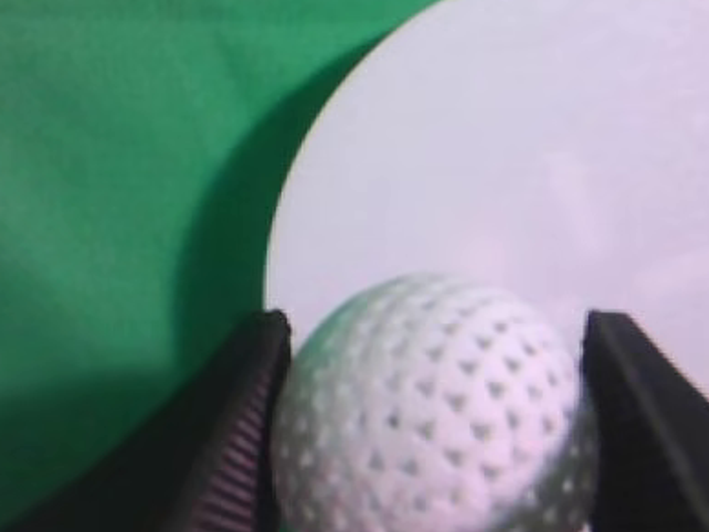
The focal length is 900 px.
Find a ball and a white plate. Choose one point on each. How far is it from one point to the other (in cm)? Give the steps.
Ball: at (437, 439), depth ≈ 9.0 cm
White plate: at (664, 178), depth ≈ 16.5 cm
Gap in the image plane ≈ 4.9 cm
Depth gap = 16.5 − 9.0 = 7.5 cm
Distance = √(gap in the image plane² + depth gap²) = √(4.9² + 7.5²) = 9.0 cm
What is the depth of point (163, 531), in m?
0.070
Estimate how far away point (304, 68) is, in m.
0.176
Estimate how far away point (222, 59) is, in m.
0.178
